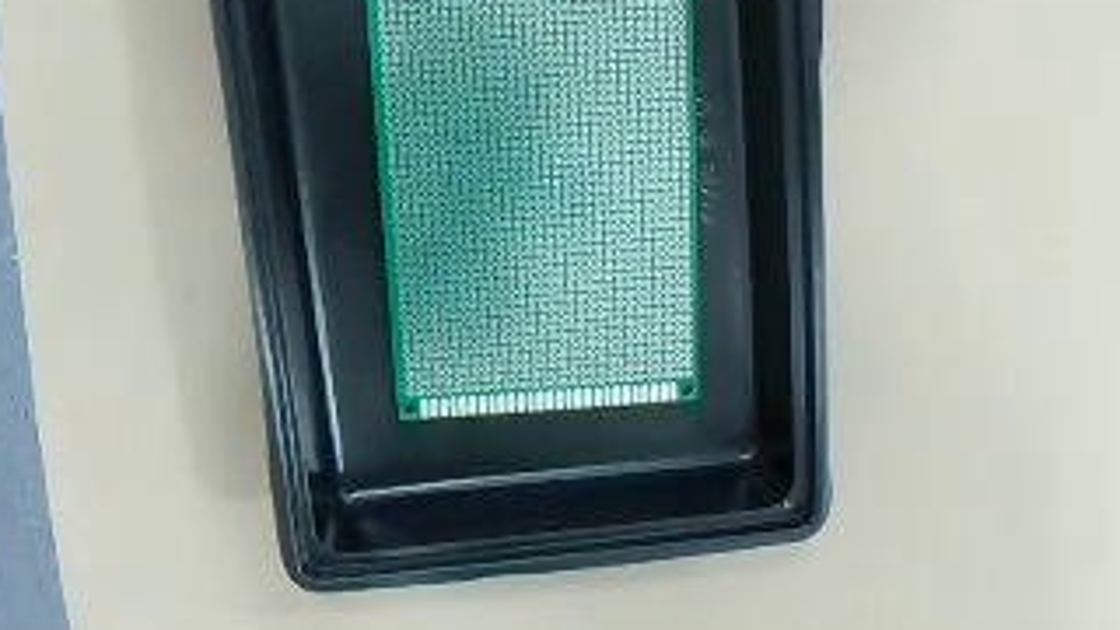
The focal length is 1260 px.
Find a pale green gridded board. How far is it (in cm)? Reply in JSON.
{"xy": [533, 61], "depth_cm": 30.1}
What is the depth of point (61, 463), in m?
0.341
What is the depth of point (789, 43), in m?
0.273
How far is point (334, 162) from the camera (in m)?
0.310
